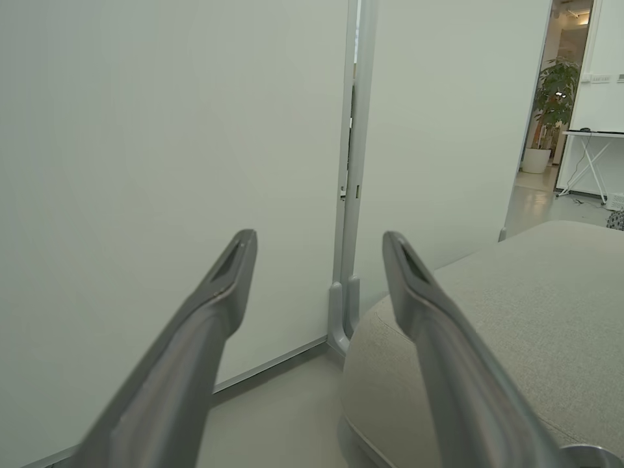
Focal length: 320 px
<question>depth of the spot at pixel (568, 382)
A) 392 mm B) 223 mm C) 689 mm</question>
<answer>A)</answer>
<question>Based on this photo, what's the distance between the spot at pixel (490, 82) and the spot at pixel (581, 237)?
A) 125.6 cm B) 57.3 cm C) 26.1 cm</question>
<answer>B)</answer>
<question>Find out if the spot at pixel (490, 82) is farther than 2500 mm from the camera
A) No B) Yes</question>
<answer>A)</answer>
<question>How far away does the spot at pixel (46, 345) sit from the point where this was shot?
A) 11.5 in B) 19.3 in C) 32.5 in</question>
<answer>B)</answer>
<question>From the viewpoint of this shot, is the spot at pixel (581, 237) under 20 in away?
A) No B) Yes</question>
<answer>A)</answer>
